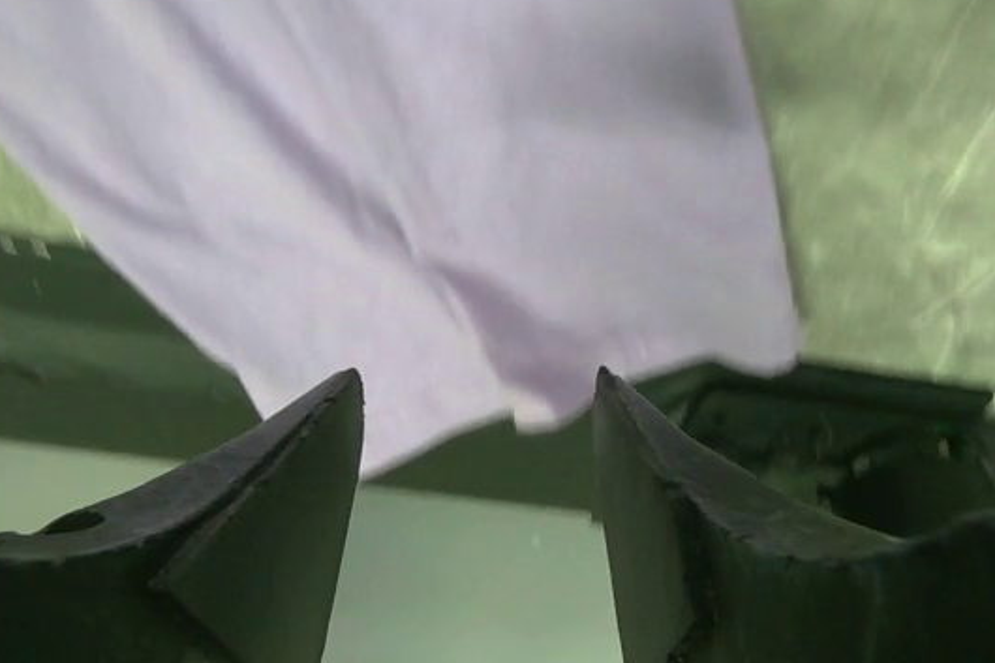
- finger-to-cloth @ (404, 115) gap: 10.4 centimetres
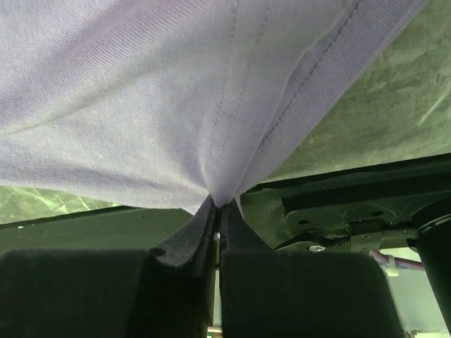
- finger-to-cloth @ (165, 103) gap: 6.6 centimetres
